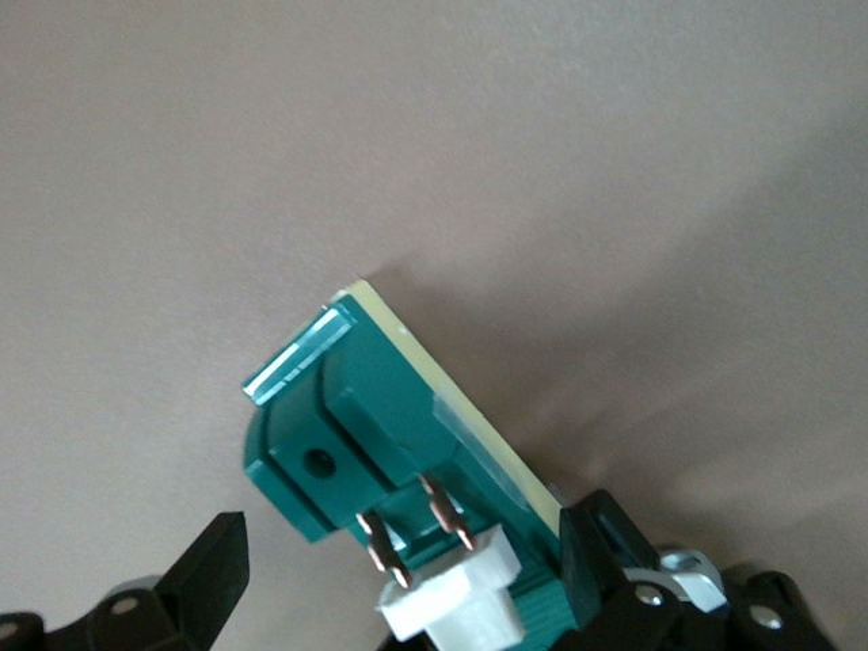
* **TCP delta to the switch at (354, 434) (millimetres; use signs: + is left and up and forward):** (10, 37, -31)
